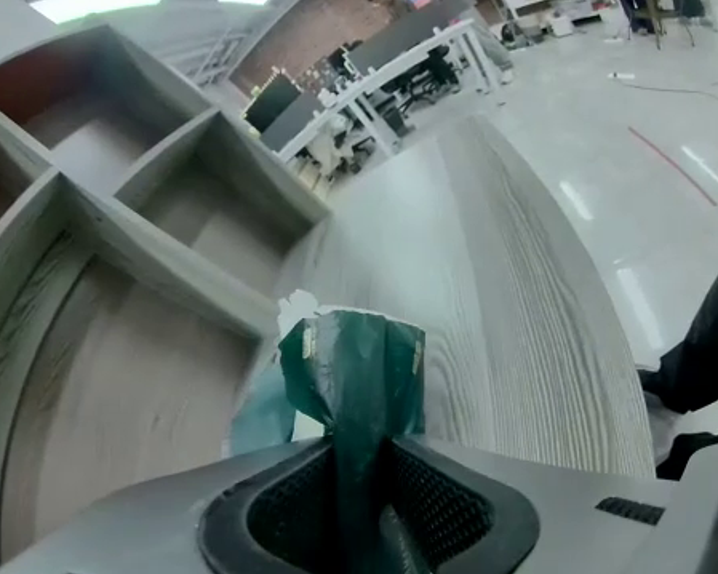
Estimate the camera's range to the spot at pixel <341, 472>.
Approx. 8.9 centimetres.
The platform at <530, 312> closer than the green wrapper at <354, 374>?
No.
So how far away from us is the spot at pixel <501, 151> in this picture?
Approx. 27.2 centimetres.
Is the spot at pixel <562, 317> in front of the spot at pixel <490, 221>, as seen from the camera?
Yes.
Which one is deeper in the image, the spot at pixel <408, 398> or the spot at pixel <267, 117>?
The spot at pixel <267, 117>.
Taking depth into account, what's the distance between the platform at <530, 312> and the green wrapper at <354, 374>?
Approx. 13.5 centimetres.
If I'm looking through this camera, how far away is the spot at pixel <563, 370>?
Approx. 11.8 centimetres.
